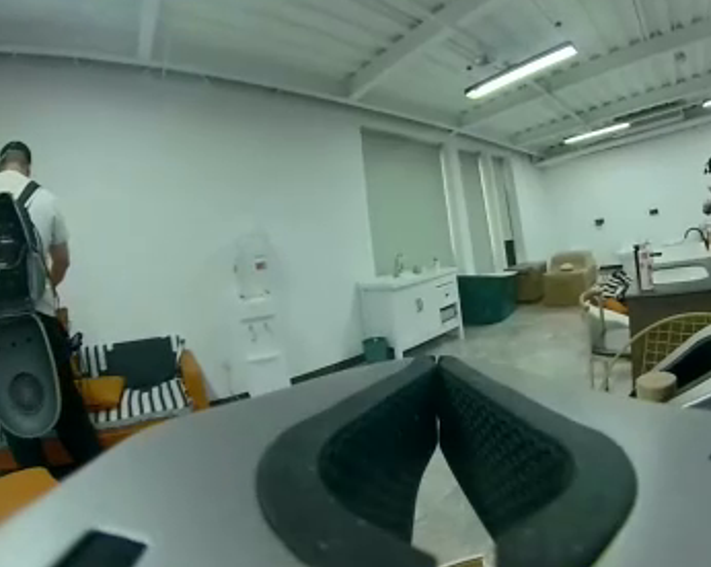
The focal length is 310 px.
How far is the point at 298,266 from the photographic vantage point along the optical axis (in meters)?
2.88

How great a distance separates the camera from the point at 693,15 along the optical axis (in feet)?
3.43

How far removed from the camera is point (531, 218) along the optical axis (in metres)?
4.53

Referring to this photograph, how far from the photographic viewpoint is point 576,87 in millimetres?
2720

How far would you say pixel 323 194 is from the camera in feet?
9.79

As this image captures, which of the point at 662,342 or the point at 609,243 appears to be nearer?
the point at 662,342

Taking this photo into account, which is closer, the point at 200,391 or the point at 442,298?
the point at 200,391

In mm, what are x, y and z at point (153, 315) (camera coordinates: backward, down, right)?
(-2272, 284, -1482)

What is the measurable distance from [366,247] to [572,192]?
4.08 m

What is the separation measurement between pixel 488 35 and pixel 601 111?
2941mm

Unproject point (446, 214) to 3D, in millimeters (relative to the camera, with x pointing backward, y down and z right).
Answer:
(-4056, -917, 1231)

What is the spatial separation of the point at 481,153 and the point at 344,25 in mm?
3187

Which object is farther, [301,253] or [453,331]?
[453,331]

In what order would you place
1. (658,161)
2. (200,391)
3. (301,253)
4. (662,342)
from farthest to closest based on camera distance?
(658,161), (301,253), (200,391), (662,342)

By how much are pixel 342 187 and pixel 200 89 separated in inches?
62.69

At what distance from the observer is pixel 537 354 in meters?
2.48

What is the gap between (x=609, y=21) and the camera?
1.50 m

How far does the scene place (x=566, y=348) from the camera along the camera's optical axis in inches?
94.56

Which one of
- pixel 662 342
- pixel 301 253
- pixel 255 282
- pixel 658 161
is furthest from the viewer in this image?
pixel 658 161

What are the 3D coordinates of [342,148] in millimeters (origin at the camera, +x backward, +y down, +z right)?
(-3065, -1370, -181)

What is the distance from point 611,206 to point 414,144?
3.73 m

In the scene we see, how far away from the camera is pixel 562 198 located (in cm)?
466.1

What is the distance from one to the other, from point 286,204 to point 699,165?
6.19m
